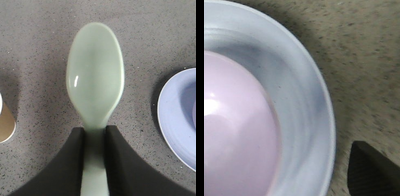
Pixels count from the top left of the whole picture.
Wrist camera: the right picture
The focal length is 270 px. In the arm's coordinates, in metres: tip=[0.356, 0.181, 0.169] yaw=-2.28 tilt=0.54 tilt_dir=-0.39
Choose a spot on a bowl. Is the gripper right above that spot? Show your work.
Bowl: pixel (211, 134)
Spot straight below the gripper: (295, 147)
Gap right in the picture ~ -0.067 m
Gap up in the picture ~ 0.009 m
Picture right, in the arm's axes = (cos(yaw), sin(yaw)) = (cos(-2.28), sin(-2.28)) = (-0.651, -0.759)
Picture up, in the arm's axes = (-sin(yaw), cos(yaw)) = (0.759, -0.651)
Move = gap right * picture right + gap up * picture up = -0.067 * (-0.651, -0.759) + 0.009 * (0.759, -0.651) = (0.050, 0.045) m
Goal = tip + move = (0.356, 0.181) + (0.050, 0.045) = (0.406, 0.226) m
Distance to move = sqrt(0.050**2 + 0.045**2) = 0.067 m
Lined up (within 0.02 m)? 0.067 >= 0.02, so no
